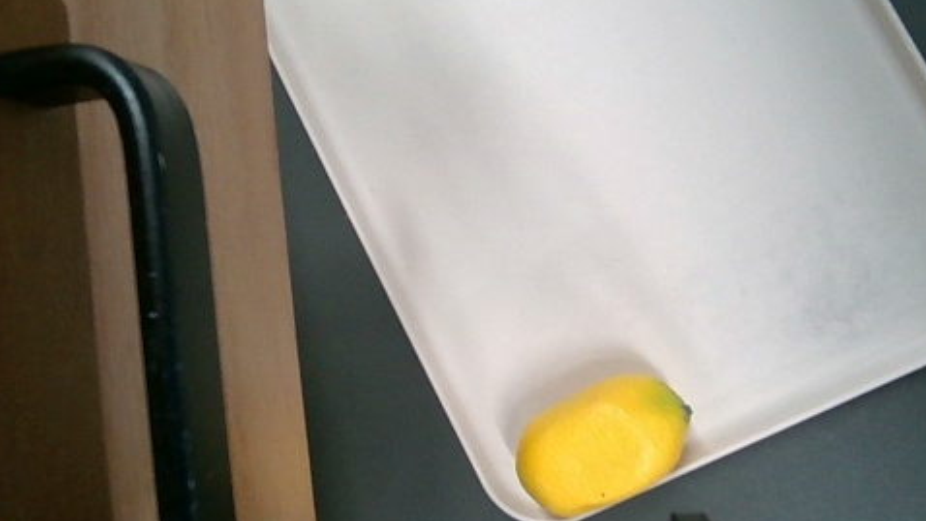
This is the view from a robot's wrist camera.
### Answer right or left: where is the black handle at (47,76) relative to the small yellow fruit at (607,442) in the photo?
Left.

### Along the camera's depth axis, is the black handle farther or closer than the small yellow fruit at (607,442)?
Closer.

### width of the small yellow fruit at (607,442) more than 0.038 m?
Yep.

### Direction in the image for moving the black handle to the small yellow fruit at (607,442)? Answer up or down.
Down.

